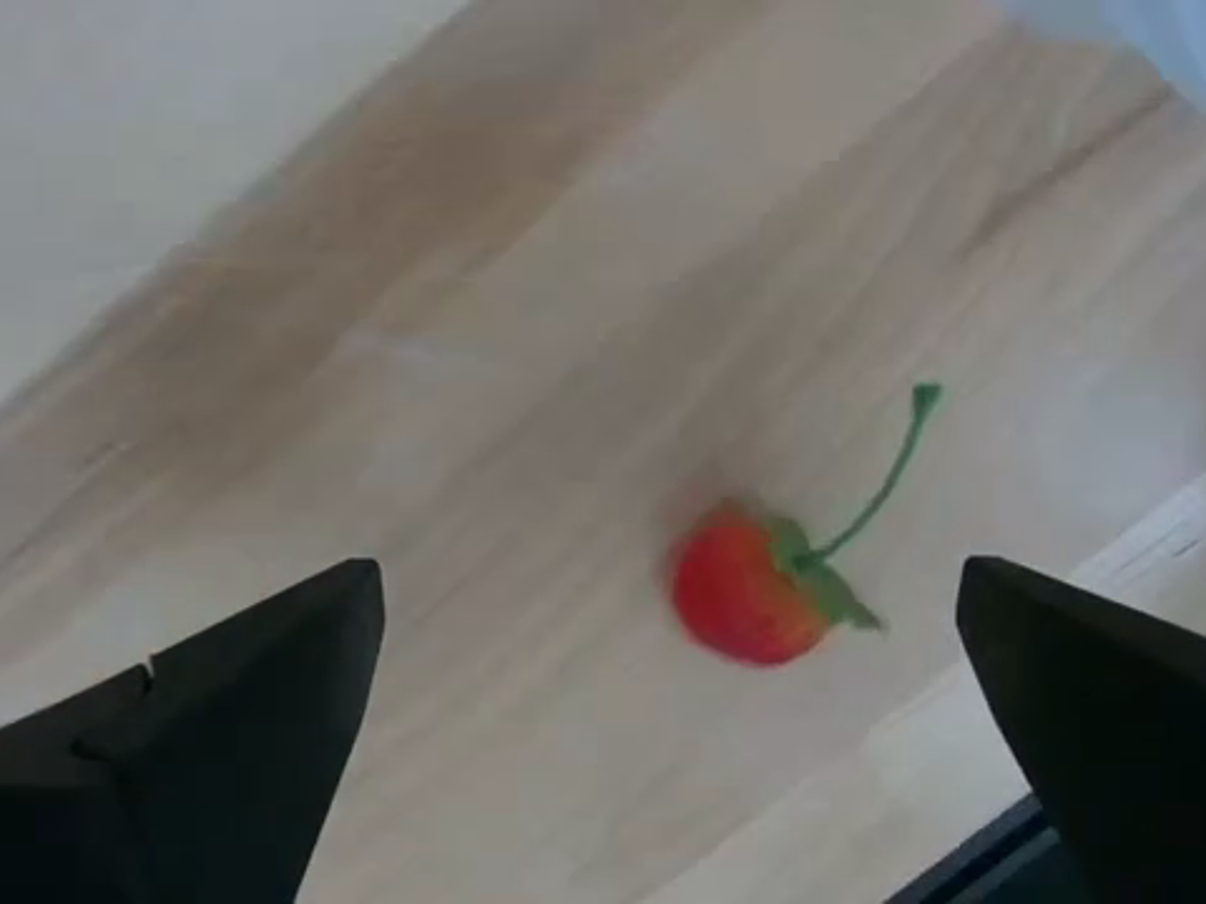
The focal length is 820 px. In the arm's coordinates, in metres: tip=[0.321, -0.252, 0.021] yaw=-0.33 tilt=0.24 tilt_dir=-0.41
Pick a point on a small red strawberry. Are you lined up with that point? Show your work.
Small red strawberry: at (762, 598)
Where the gripper would land: (634, 529)
Offset right in the image: about 0.017 m
Offset up in the image: about -0.008 m
Image right, in the arm's axes = (cos(yaw), sin(yaw)) = (cos(-0.33), sin(-0.33)) = (0.946, -0.324)
Image up, in the arm's axes = (-sin(yaw), cos(yaw)) = (0.324, 0.946)
Move = offset right * image right + offset up * image up = 0.017 * (0.946, -0.324) + (-0.008) * (0.324, 0.946) = (0.013, -0.013) m
Goal = tip + move = (0.321, -0.252) + (0.013, -0.013) = (0.334, -0.265) m
Distance to move = sqrt(0.013^2 + (-0.013)^2) = 0.018 m
Lined up (within 0.02 m)? 0.018 < 0.02, so yes
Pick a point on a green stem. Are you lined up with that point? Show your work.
Green stem: at (925, 398)
Where the gripper would land: (634, 529)
Offset right in the image: about 0.050 m
Offset up in the image: about 0.018 m
Image right, in the arm's axes = (cos(yaw), sin(yaw)) = (cos(-0.33), sin(-0.33)) = (0.946, -0.324)
Image up, in the arm's axes = (-sin(yaw), cos(yaw)) = (0.324, 0.946)
Move = offset right * image right + offset up * image up = 0.050 * (0.946, -0.324) + 0.018 * (0.324, 0.946) = (0.053, 0.001) m
Goal = tip + move = (0.321, -0.252) + (0.053, 0.001) = (0.374, -0.251) m
Distance to move = sqrt(0.053^2 + 0.001^2) = 0.053 m
Lined up (within 0.02 m)? 0.053 >= 0.02, so no
